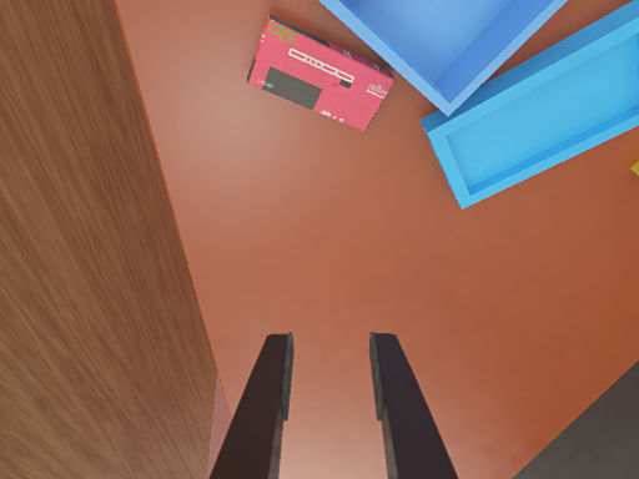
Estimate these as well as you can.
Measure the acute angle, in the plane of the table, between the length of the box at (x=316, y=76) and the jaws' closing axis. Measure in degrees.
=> 27°
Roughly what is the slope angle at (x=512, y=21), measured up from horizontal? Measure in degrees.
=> 90°
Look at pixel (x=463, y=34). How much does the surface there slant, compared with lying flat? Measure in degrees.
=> 0°
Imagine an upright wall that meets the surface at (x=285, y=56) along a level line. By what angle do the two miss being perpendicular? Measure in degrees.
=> 0°
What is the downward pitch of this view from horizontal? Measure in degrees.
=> 47°
